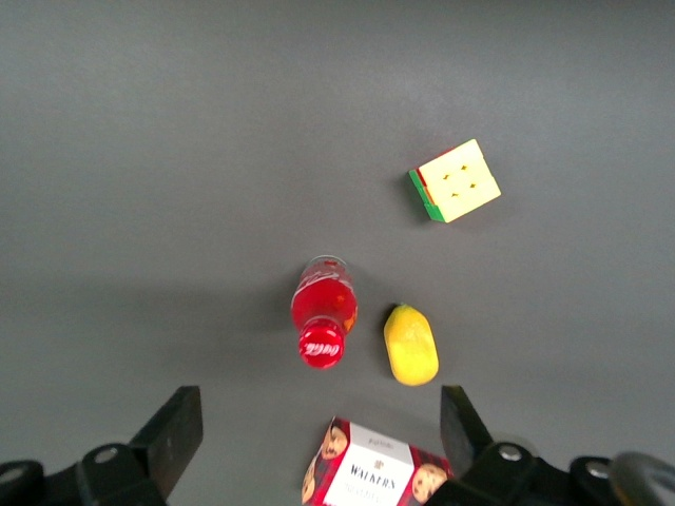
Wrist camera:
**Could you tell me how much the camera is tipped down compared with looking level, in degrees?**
81

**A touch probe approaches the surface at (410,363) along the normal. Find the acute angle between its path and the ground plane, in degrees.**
79

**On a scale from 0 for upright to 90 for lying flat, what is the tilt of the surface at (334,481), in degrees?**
88

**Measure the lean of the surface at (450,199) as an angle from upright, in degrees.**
87

